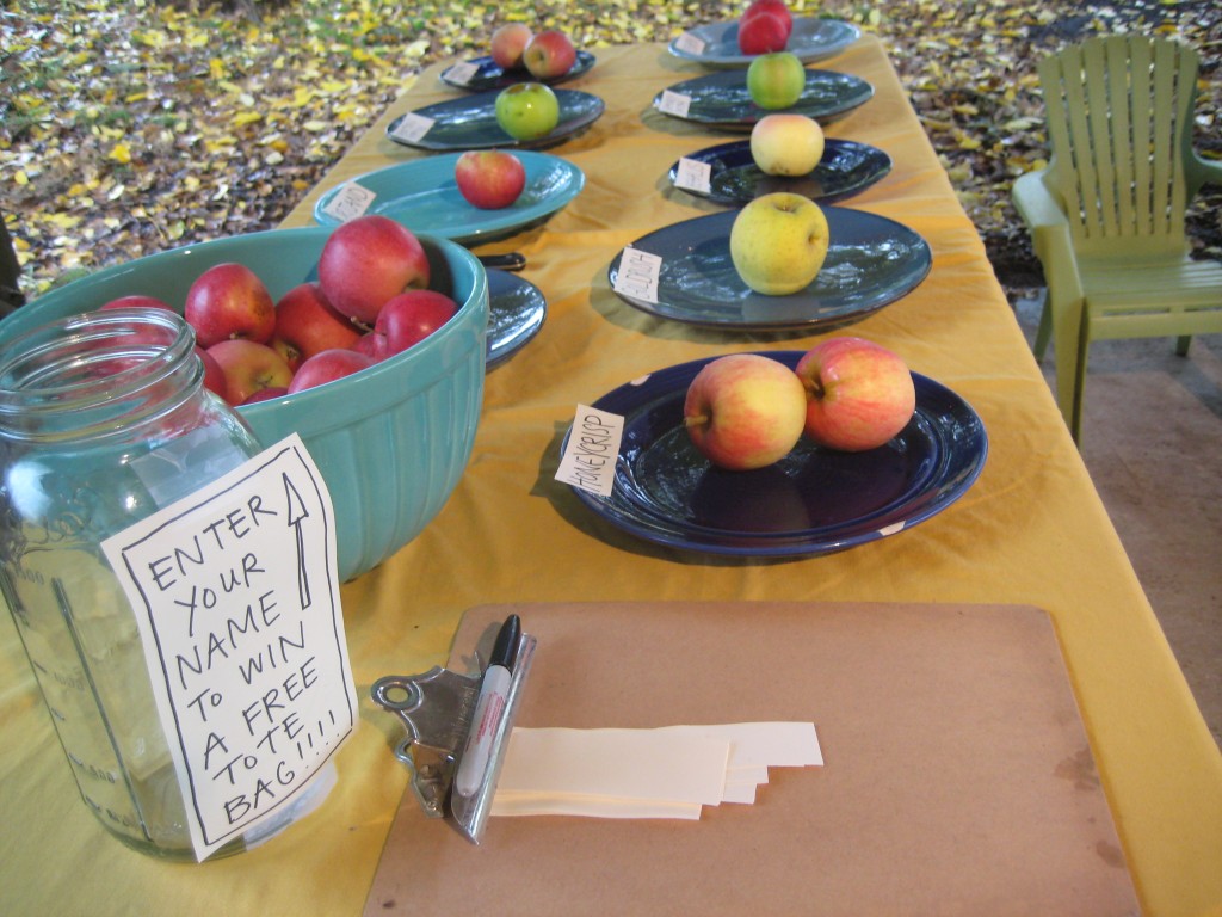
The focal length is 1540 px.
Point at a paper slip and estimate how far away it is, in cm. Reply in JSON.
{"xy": [646, 769], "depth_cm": 68.7}
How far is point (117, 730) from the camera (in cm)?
63.8
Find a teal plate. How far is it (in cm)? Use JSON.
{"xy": [449, 207], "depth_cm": 137.5}
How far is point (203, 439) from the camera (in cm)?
61.6
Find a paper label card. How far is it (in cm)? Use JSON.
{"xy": [242, 640], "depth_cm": 61.3}
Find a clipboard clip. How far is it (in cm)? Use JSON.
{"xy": [448, 733], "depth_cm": 69.5}
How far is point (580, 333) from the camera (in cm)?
110.8
